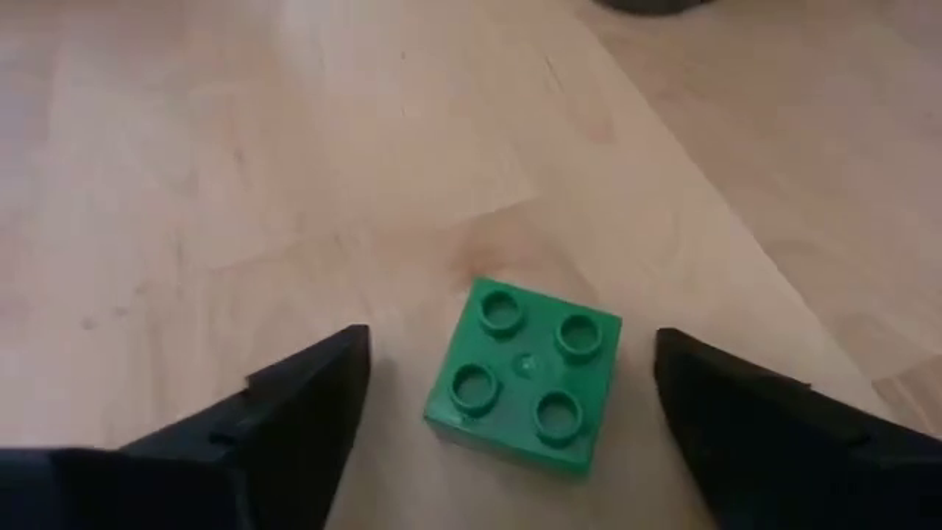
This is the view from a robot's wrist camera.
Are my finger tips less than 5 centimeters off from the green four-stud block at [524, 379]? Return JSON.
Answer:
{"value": true}
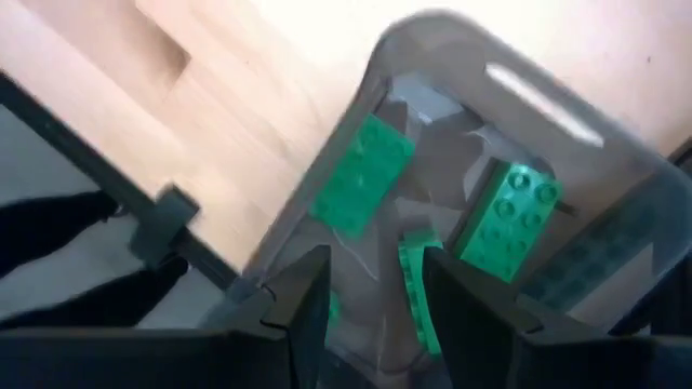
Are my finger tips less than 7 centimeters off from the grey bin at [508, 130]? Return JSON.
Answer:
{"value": false}
